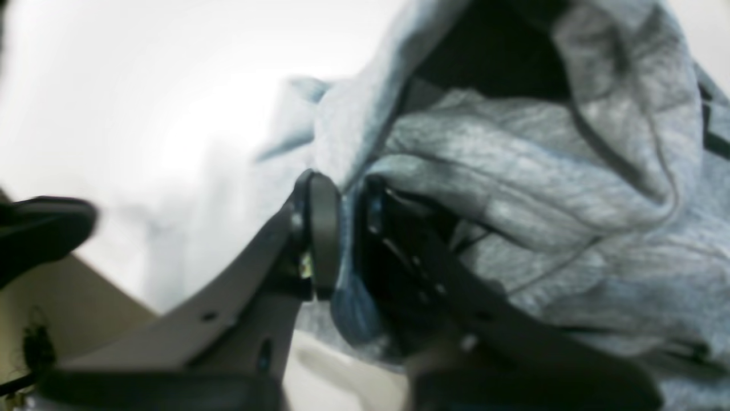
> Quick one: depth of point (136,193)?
From the lens, point (136,193) is about 11 in away.
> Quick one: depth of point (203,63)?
From the lens, point (203,63) is about 9 in away.
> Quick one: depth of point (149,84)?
From the lens, point (149,84) is about 10 in away.
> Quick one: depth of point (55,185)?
From the lens, point (55,185) is about 13 in away.
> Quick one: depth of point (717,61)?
From the lens, point (717,61) is about 5 in away.
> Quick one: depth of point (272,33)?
From the lens, point (272,33) is about 8 in away.
